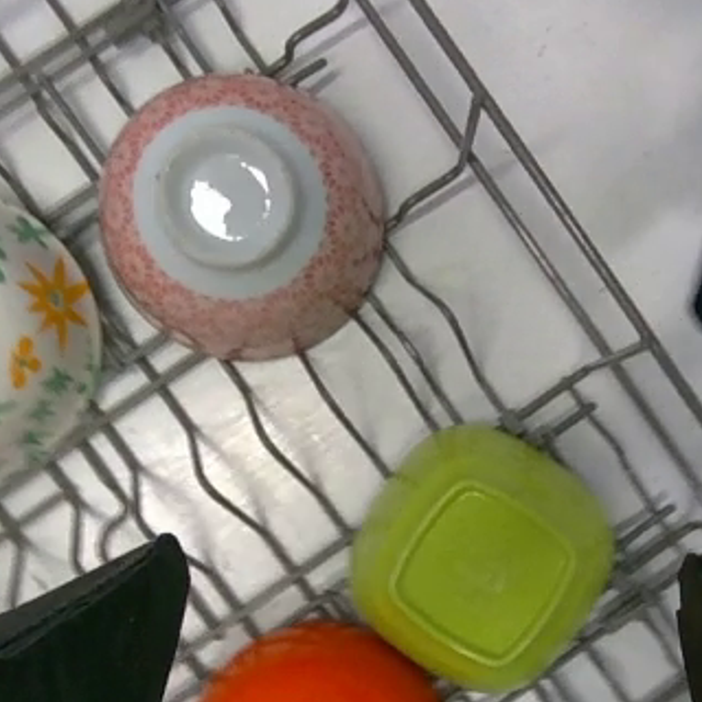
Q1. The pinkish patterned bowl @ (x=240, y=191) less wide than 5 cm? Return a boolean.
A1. false

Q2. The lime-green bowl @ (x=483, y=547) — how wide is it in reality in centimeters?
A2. That'd be about 9.4 cm.

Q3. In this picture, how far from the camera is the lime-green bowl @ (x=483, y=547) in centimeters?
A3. About 32.4 cm.

